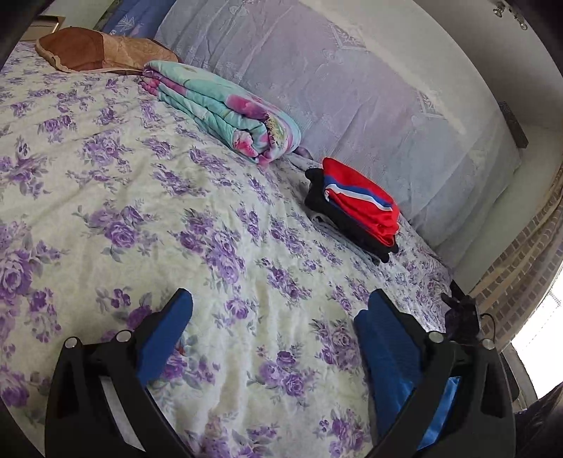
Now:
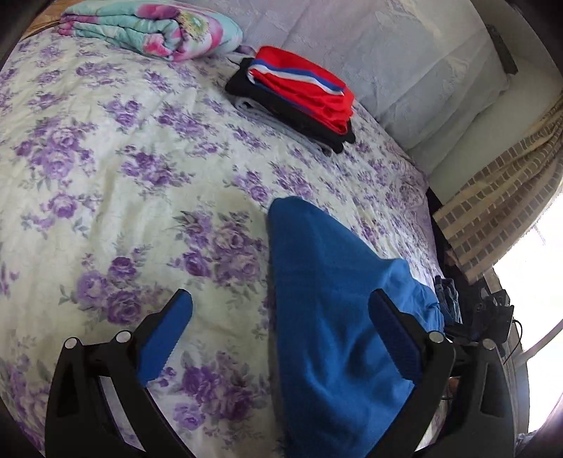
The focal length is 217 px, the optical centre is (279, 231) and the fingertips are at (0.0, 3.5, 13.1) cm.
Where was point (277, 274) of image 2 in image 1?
[371, 361]
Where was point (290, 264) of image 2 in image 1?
[381, 354]
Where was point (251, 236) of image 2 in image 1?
[351, 336]
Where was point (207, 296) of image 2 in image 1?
[337, 376]
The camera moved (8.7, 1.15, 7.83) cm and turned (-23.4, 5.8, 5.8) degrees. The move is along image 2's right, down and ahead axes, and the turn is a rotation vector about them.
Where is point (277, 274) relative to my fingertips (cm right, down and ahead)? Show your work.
Same point in image 1: (371, 361)
Lens distortion: too large to triangulate
Estimated depth ≈ 14.8 cm
Right of the camera = (x − centre x) × depth / focal length = (277 − 279) × 14.8 / 217 = -0.1 cm
Down from the camera = (y − centre y) × depth / focal length = (274 − 231) × 14.8 / 217 = 2.9 cm
Offset = (right, down, depth) − fingertips = (-0.1, 2.9, 14.8) − (0.0, 3.5, 13.1) = (-0.1, -0.6, 1.7) cm
Would closing now pinch that exact spot? no
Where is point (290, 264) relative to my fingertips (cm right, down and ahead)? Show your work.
Same point in image 1: (381, 354)
Lens distortion: too large to triangulate
Estimated depth ≈ 14.6 cm
Right of the camera = (x − centre x) × depth / focal length = (290 − 279) × 14.6 / 217 = 0.7 cm
Down from the camera = (y − centre y) × depth / focal length = (264 − 231) × 14.6 / 217 = 2.2 cm
Offset = (right, down, depth) − fingertips = (0.7, 2.2, 14.6) − (0.0, 3.5, 13.1) = (0.7, -1.3, 1.5) cm
Would closing now pinch that exact spot? no
